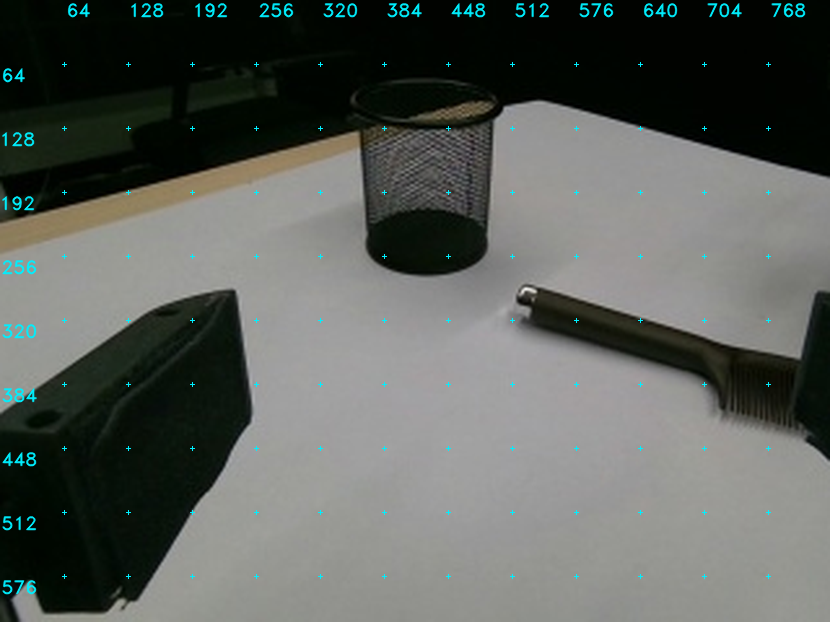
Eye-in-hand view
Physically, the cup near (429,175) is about 12.7 centimeters in length.
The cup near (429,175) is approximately 7.6 centimeters in width.
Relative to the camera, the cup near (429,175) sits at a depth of 32.0 centimeters.
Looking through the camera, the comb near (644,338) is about 29.5 centimeters away.
